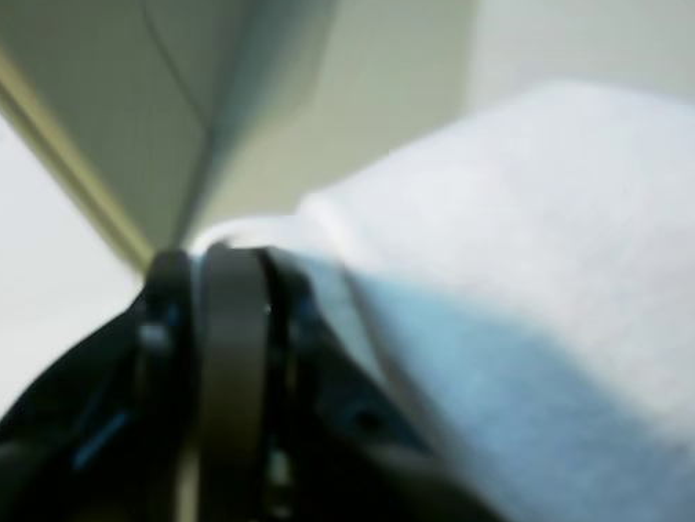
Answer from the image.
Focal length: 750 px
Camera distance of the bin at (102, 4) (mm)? 388 mm
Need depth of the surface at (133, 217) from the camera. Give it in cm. 40.0 cm
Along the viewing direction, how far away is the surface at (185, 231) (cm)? 44.4 cm
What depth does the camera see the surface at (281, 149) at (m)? 0.456 m
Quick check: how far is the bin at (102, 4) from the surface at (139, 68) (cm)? 4.0 cm
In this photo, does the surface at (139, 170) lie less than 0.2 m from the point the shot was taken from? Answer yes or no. no
